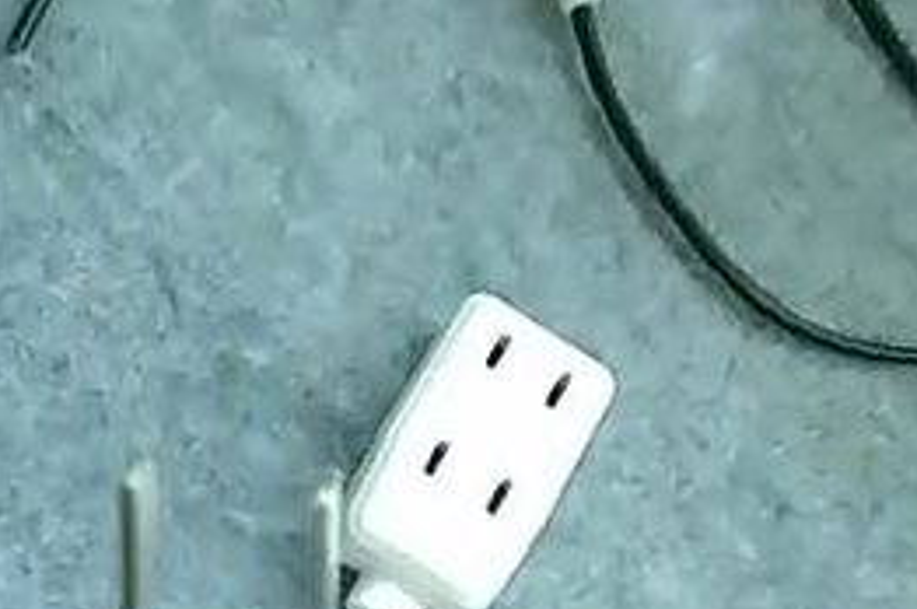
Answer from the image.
1. Width across the white outlet socket at pixel <491, 446>, please. Answer in cm.
3.1 centimetres
2. What distance separates the white outlet socket at pixel <491, 446> from the camera in cm?
25.6 centimetres
